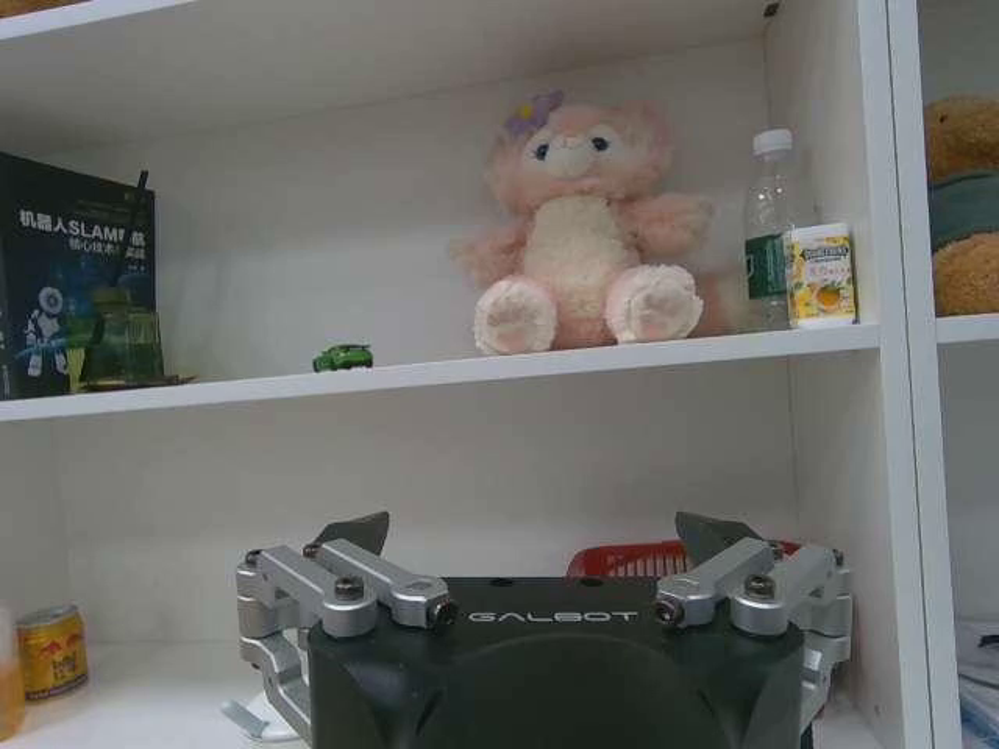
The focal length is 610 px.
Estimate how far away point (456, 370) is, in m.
0.494
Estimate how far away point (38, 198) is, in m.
0.664
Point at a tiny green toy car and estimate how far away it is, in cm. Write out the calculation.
Pixel: (341, 356)
Edges: (315, 359), (372, 354)
Size in the image = sqrt((372 - 315)^2 + (359 - 354)^2) = 57 px
Physical size ≈ 5.6 cm
Depth = focal length * physical size / size in the image = 610 * 5.6 / 57 = 59.9 cm
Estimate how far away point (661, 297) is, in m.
0.481
